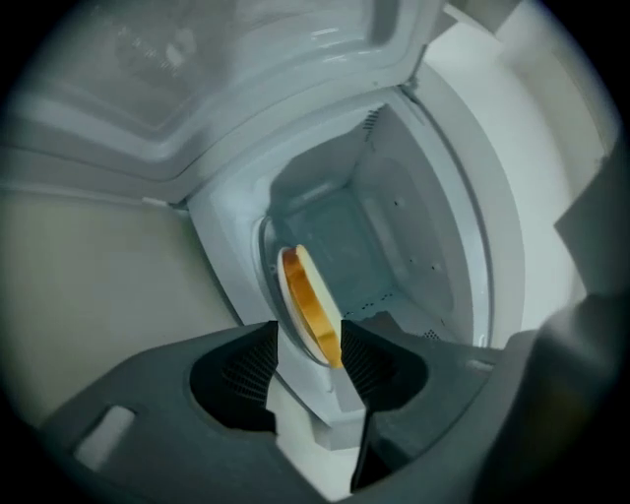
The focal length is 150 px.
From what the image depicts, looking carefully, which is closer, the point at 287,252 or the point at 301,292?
the point at 301,292

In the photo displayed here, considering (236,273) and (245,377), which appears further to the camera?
(236,273)

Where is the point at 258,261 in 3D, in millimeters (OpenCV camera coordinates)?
(-56, 11, 142)

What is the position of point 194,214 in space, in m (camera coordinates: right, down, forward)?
(-0.111, -0.034, 0.114)

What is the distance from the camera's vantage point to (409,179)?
13.2 cm

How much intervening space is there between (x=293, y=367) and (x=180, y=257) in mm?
151

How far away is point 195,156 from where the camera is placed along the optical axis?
0.250 feet

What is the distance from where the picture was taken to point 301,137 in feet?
0.355

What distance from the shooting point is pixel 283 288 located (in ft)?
0.448

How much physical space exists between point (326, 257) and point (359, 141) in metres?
0.268

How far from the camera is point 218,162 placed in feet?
0.308

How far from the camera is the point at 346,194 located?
1.136 feet

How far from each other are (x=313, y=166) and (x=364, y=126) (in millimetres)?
103

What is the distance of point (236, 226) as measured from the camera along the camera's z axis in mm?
135

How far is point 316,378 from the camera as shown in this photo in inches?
5.50

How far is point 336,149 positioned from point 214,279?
0.207 meters

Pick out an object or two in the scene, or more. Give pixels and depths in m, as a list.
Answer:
- food (309, 301): 0.132 m

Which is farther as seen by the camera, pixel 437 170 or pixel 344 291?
pixel 344 291
